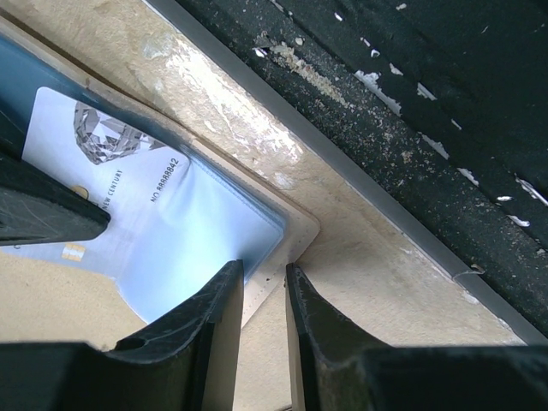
distance camera to the silvery blue-grey credit card at (163,214):
0.155m
farthest of point (261,247) and point (491,89):
point (261,247)
viewer distance to the black rail at (514,128):
0.097m
nearer the camera, point (38,106) or point (5,328):
point (38,106)
distance camera to point (323,281):
0.151m
